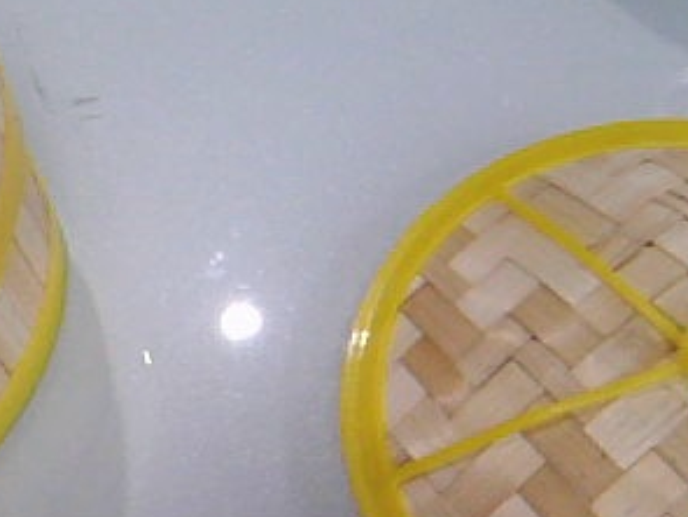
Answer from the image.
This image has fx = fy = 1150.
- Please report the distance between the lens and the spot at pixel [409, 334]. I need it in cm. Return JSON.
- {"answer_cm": 38.4}
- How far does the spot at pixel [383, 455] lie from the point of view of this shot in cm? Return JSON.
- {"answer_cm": 36.2}
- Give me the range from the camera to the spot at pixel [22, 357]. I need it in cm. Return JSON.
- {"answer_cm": 39.3}
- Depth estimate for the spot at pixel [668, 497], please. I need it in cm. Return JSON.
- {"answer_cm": 33.2}
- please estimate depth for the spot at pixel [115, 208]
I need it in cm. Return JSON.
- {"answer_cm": 45.1}
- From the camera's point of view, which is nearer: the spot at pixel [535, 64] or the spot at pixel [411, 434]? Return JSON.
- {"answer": "spot at pixel [411, 434]"}
